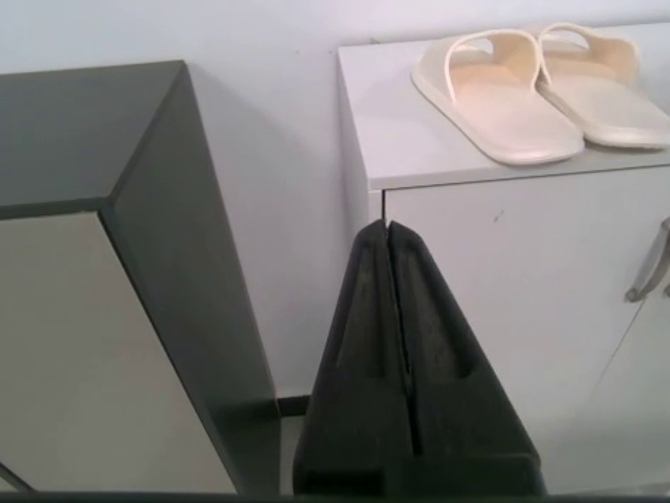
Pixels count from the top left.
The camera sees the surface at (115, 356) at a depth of 0.383 meters.
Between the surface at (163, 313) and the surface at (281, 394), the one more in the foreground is the surface at (163, 313).
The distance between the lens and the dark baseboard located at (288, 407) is 0.895 meters.
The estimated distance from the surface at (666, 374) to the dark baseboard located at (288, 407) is 0.637 meters.
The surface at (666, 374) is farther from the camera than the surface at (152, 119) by 0.096 meters.
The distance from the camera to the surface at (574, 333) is 0.407 meters.
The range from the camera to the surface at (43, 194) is 0.295 meters.
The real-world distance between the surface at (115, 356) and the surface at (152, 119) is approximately 0.194 meters.
